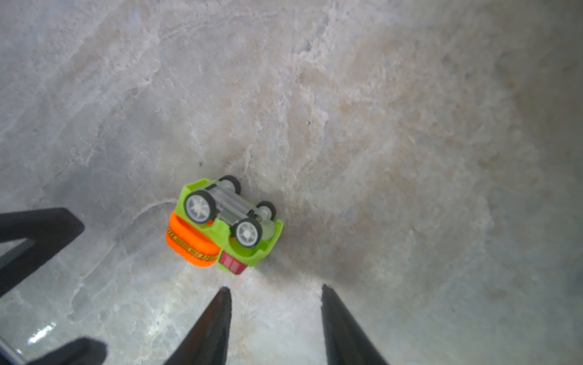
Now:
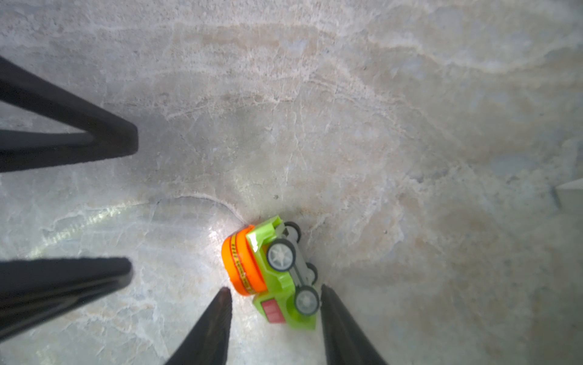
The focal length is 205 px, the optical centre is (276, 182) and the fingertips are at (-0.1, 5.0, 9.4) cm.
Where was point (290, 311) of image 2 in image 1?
[239, 251]
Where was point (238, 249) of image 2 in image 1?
[172, 228]
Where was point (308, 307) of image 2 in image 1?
[251, 237]
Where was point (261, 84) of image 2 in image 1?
[129, 77]
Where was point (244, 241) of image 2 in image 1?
[174, 218]
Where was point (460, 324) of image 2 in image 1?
[436, 158]
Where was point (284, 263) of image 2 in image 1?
[206, 212]
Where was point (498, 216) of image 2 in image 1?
[406, 19]
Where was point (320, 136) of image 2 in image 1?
[199, 81]
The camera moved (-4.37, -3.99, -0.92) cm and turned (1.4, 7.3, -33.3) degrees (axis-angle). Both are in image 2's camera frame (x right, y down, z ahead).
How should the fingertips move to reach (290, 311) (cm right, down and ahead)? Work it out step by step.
Match in image 1: (239, 251)
Lens distortion: small
Corrected for the turn = (239, 251) rotated by (-1.4, -7.3, 33.3) degrees = (177, 218)
Parallax in x = 177 − 290 = -113 px
Pixels from centre = 177 − 276 = -99 px
Depth = (focal length × move right − pixels from centre × move ahead) / parallax = (205 × (-4.37) − (-99) × (-0.92)) / (-113) = (-895.85 − 91.08) / (-113) = -986.93 / (-113) = 8.7 cm
Right of the camera ≈ 0.6 cm
Down from the camera ≈ 5.1 cm
From the fingertips = (right, down, depth) − fingertips = (0.6, 5.1, 8.7) − (-0.1, 5.0, 9.4) = (0.7, 0.1, -0.7) cm
Would closing now pinch that exact spot? yes
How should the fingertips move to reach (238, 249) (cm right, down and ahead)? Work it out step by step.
Match in image 1: (172, 228)
Lens distortion: small
Corrected for the turn = (172, 228) rotated by (-1.4, -7.3, 33.3) degrees = (127, 159)
Parallax in x = 127 − 238 = -111 px
Pixels from centre = 127 − 276 = -149 px
Depth = (focal length × move right − pixels from centre × move ahead) / parallax = (205 × (-4.37) − (-149) × (-0.92)) / (-111) = (-895.85 − 137.08) / (-111) = -1032.93 / (-111) = 9.3 cm
Right of the camera ≈ -1.7 cm
Down from the camera ≈ 2.8 cm
From the fingertips = (right, down, depth) − fingertips = (-1.7, 2.8, 9.3) − (-0.1, 5.0, 9.4) = (-1.6, -2.2, -0.1) cm
Would closing now pinch that exact spot? no
